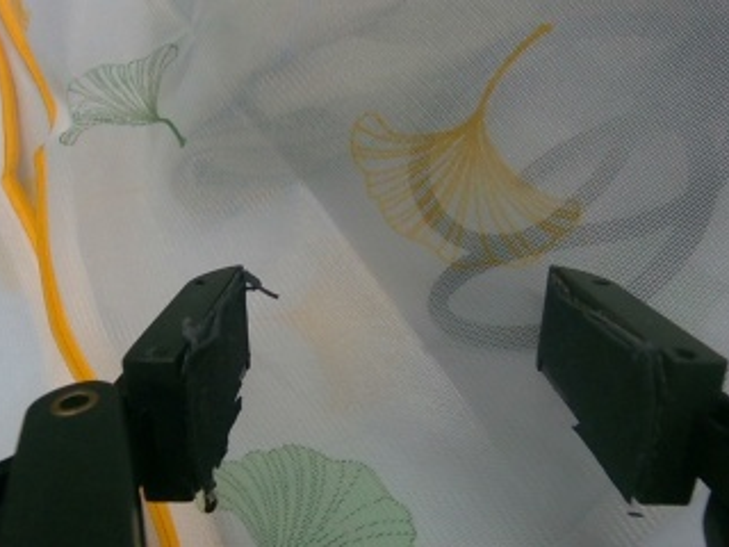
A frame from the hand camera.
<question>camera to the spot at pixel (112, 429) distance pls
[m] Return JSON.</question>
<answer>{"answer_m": 0.060}</answer>
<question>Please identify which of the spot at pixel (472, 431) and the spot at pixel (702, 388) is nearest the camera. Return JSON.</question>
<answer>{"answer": "spot at pixel (702, 388)"}</answer>
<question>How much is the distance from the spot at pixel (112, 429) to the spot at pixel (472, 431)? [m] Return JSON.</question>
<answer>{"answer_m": 0.092}</answer>
